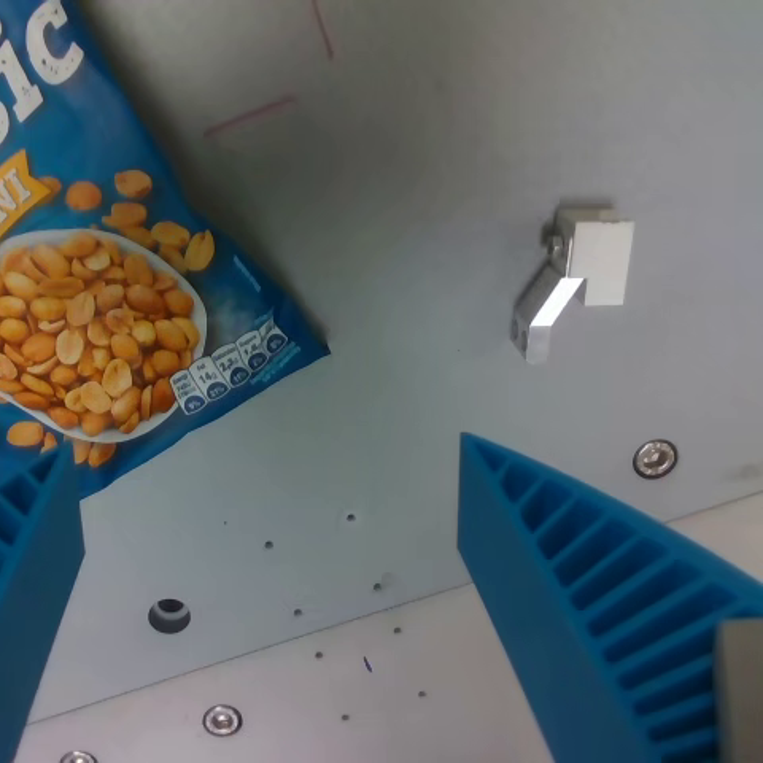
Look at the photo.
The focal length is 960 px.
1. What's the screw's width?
Best guess: 1.8 centimeters.
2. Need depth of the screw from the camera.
Maybe 39.0 centimeters.
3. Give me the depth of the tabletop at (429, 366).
37.1 centimeters or so.
